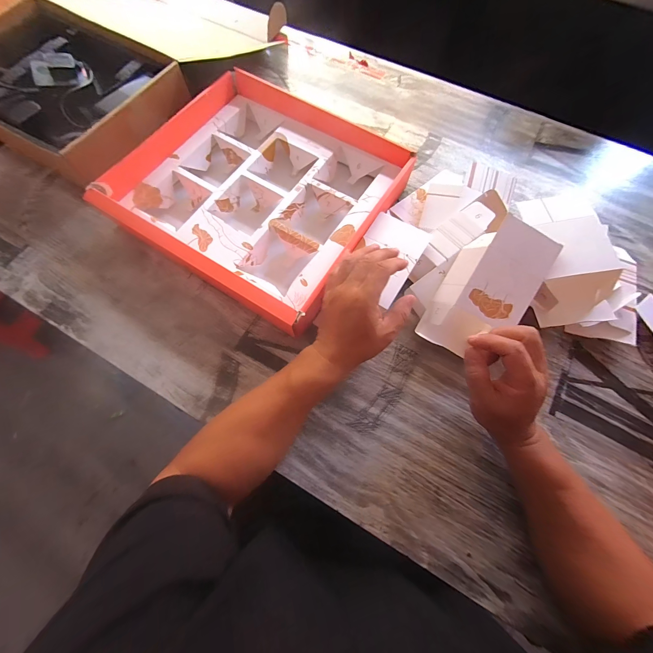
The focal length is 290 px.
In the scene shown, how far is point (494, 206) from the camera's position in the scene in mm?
423

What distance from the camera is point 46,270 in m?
0.456

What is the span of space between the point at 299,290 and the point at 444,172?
1.100 ft

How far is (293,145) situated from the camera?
49.2 cm

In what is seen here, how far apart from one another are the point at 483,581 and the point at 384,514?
12.9 centimetres

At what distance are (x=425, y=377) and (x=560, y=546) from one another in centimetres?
21.6

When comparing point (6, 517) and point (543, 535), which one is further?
point (6, 517)

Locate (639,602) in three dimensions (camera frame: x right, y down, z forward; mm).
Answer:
(288, 254, 265)

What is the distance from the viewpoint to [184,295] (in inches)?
17.26

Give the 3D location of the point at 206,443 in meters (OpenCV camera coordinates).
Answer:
(-0.128, 0.125, 0.308)

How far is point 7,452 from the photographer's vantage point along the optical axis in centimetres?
107.0

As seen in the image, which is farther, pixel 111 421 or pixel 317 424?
pixel 111 421

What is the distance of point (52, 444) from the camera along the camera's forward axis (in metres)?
1.070

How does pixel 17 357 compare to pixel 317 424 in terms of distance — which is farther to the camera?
pixel 17 357

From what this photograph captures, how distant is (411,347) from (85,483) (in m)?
1.240

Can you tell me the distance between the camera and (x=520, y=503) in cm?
35.1

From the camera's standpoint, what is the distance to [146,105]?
0.496 metres

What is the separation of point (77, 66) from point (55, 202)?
0.827 feet

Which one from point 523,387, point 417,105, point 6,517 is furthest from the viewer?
point 6,517

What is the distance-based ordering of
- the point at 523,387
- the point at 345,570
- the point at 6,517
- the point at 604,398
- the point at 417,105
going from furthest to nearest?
the point at 6,517, the point at 417,105, the point at 604,398, the point at 345,570, the point at 523,387

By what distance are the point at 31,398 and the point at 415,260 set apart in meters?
1.466

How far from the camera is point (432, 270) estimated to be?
414 mm

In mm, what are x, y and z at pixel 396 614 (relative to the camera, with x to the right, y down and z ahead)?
(78, 320, 320)
